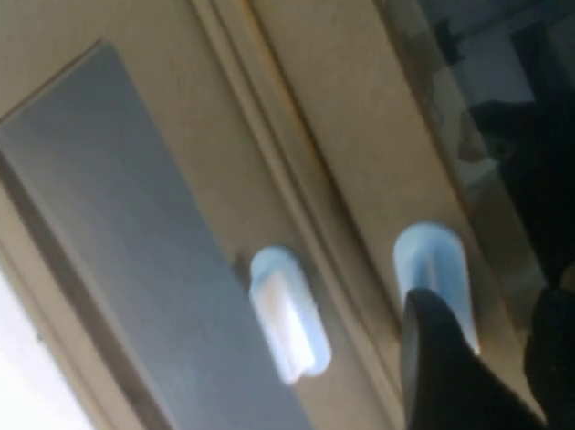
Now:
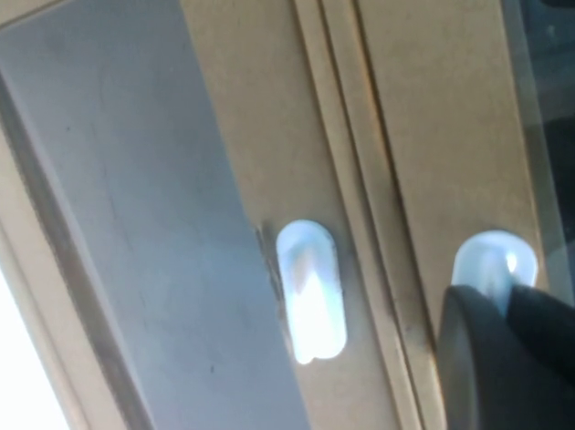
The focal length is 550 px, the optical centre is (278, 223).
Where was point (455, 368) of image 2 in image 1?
on the gripper
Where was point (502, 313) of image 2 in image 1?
on the gripper
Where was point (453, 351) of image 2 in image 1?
on the gripper
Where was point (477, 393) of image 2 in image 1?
on the gripper
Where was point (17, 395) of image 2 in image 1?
out of view
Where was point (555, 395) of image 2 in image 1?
on the gripper
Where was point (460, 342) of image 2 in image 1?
on the gripper
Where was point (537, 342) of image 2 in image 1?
on the gripper
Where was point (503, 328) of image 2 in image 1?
on the gripper
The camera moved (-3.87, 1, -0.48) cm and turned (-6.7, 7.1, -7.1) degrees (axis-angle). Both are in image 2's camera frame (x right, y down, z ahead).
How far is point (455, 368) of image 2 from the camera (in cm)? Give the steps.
Same point in image 1: it moves with the camera, so can't triangulate
Depth by eye ≈ 10.9 cm
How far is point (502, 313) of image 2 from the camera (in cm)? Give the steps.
Same point in image 1: it moves with the camera, so can't triangulate
Depth by eye ≈ 10.4 cm
